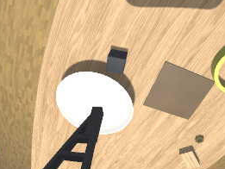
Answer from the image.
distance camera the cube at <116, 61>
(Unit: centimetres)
roughly 30.8 cm
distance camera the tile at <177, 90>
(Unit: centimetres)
roughly 34.9 cm
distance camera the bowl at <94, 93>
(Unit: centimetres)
roughly 38.7 cm
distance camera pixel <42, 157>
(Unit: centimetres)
roughly 59.0 cm
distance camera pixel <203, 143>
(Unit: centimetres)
roughly 42.4 cm
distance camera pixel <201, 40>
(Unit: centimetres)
roughly 28.7 cm
